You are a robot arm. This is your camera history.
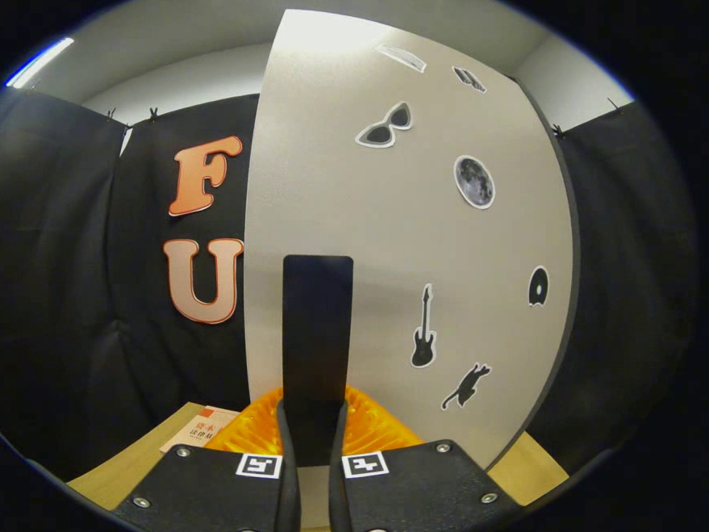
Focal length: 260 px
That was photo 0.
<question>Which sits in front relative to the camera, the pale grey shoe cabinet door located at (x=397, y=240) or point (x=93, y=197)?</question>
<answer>the pale grey shoe cabinet door located at (x=397, y=240)</answer>
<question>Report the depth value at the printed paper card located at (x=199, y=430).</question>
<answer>395 millimetres</answer>
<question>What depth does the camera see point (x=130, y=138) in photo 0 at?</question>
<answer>686 millimetres</answer>
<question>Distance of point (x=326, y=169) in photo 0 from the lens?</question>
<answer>174 millimetres</answer>
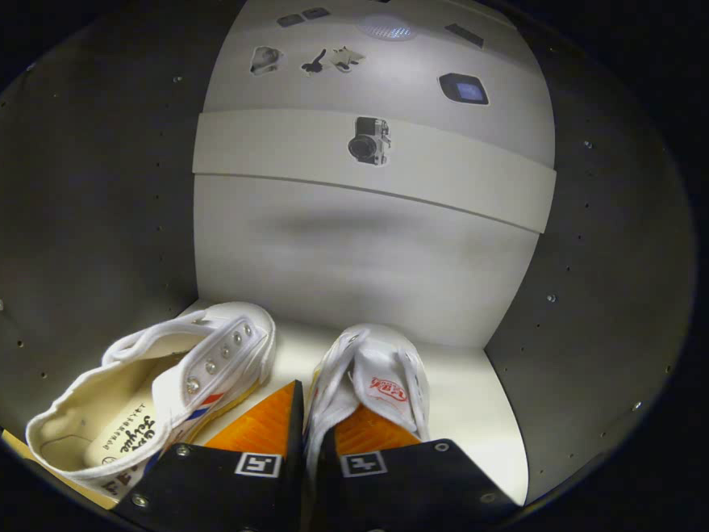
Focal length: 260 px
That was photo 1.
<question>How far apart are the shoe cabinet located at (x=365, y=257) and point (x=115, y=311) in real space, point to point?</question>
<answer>207 millimetres</answer>
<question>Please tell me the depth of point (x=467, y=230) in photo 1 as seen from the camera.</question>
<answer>207 millimetres</answer>
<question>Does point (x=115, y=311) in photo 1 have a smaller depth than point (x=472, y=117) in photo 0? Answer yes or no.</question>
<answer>yes</answer>
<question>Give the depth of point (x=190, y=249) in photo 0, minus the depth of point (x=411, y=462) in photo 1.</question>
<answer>614 millimetres</answer>
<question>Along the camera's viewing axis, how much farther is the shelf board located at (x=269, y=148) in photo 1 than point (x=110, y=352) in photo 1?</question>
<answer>107 millimetres</answer>
